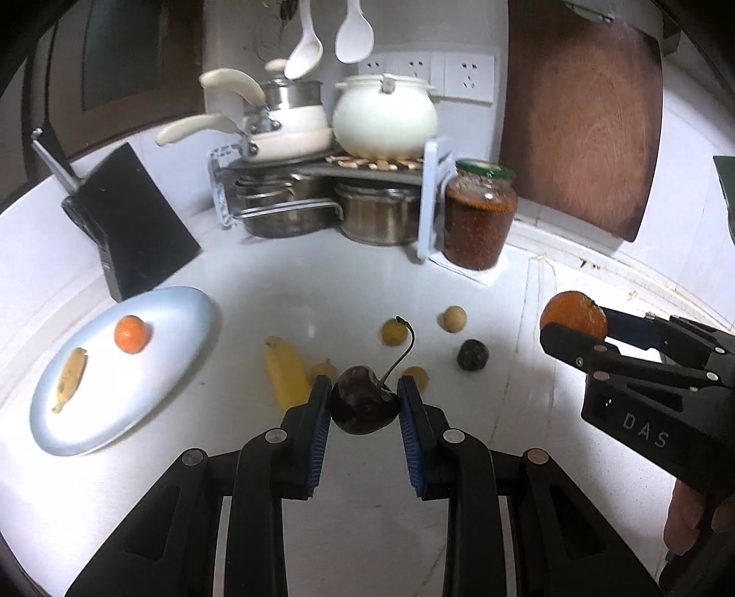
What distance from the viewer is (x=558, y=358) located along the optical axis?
0.425ft

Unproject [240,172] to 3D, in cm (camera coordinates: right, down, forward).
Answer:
(-21.0, -23.6, 40.3)

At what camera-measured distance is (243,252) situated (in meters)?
0.433

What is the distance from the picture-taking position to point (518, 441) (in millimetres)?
188

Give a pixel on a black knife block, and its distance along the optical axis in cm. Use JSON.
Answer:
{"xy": [128, 224], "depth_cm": 28.1}

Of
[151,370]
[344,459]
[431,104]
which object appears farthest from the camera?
[431,104]

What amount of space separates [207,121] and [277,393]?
37.1 centimetres

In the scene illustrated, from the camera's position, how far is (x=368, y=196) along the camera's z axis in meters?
0.376

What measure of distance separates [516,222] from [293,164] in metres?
0.389

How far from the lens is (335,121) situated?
1.153ft

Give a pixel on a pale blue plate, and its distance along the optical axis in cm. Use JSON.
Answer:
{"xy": [152, 395], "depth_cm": 21.0}

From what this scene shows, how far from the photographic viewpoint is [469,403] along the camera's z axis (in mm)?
221

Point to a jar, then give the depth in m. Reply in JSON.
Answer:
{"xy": [477, 220], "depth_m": 0.327}

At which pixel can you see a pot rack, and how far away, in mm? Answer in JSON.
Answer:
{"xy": [322, 184], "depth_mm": 422}

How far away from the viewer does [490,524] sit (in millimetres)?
42

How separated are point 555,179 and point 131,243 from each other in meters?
0.643

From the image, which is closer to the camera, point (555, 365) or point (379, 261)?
point (555, 365)

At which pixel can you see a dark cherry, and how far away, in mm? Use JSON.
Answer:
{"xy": [362, 407], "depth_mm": 105}

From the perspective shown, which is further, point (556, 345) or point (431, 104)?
point (431, 104)

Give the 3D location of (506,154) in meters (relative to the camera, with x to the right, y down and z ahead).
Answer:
(0.225, -0.249, 0.355)

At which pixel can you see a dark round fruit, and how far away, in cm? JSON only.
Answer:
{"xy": [472, 354], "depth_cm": 23.8}

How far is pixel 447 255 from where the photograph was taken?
396 mm

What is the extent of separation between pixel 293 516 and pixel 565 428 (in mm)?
234
